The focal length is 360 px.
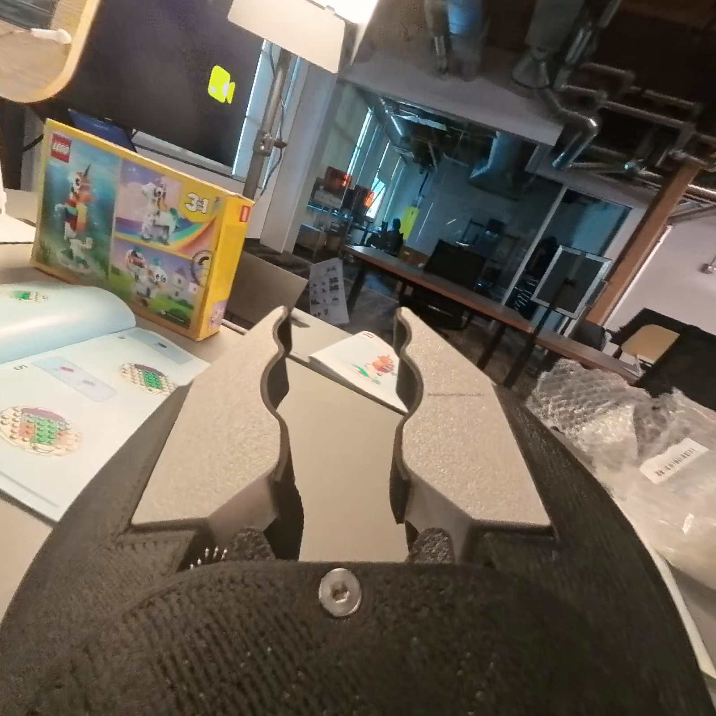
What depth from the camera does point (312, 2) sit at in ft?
1.733

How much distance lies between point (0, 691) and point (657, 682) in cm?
8.2

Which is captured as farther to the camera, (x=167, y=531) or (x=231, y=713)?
(x=167, y=531)

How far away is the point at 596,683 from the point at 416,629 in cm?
2.1

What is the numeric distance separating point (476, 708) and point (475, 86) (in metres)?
5.416

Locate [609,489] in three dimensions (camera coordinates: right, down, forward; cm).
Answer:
(25.9, 13.5, 39.2)

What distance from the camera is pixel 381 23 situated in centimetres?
394.2

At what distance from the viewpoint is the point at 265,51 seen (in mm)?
3749

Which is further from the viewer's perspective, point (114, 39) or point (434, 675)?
point (114, 39)

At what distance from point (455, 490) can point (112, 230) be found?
0.387 m

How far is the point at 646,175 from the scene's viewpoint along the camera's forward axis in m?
4.269

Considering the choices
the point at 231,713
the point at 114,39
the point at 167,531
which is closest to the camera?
the point at 231,713

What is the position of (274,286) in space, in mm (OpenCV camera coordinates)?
(-121, -104, 509)

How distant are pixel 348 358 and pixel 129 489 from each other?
380 mm

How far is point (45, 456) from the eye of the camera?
17.9 centimetres

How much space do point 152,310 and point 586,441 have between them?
1.648 feet

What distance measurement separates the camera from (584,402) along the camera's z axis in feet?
1.488

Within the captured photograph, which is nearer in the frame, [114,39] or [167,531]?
[167,531]

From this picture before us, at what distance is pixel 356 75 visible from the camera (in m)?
4.378

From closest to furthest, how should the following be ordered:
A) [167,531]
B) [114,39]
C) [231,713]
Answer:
1. [231,713]
2. [167,531]
3. [114,39]

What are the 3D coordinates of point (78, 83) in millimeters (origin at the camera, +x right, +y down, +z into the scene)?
(-1002, -984, 1199)

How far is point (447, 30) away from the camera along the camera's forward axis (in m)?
3.637

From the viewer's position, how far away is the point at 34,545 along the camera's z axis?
0.146m
